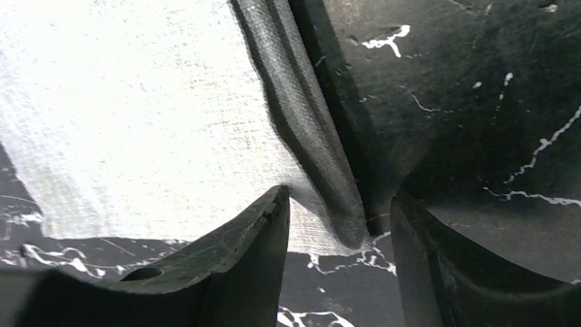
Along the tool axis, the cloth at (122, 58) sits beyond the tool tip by 6 centimetres.
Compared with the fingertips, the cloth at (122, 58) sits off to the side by 9 centimetres to the left.
